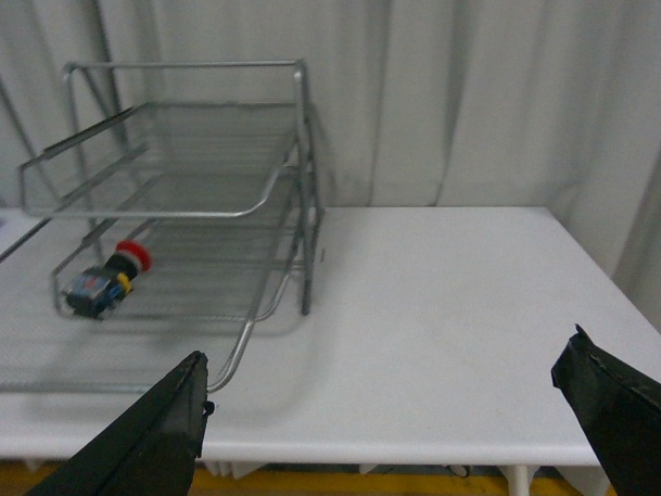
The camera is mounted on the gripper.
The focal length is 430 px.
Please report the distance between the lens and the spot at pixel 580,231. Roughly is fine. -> About 0.70 m.
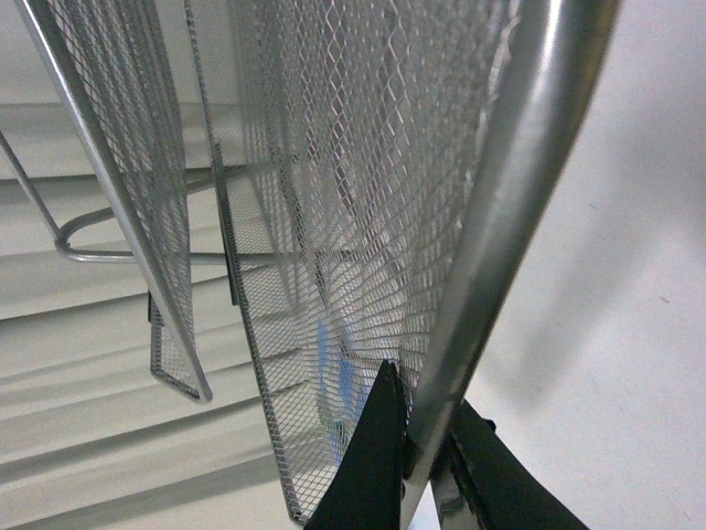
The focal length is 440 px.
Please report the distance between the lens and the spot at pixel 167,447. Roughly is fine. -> About 0.86 m.
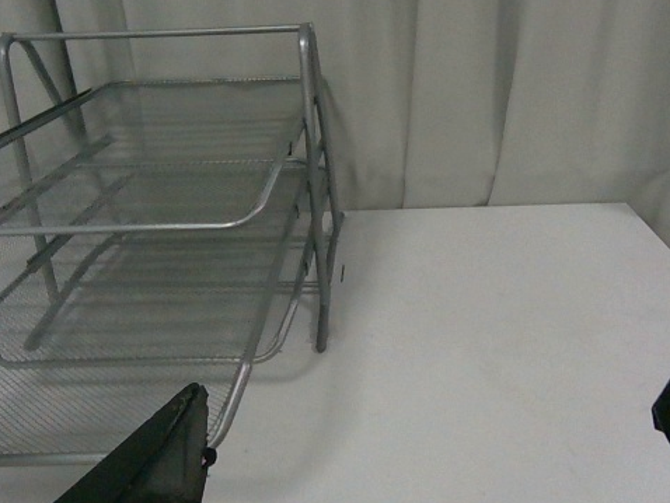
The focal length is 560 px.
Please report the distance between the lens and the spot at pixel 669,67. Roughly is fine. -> About 0.62 m.
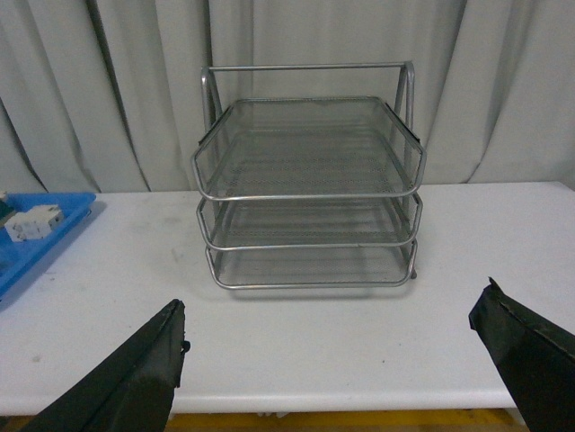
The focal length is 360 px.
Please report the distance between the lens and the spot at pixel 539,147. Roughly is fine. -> About 0.67 m.
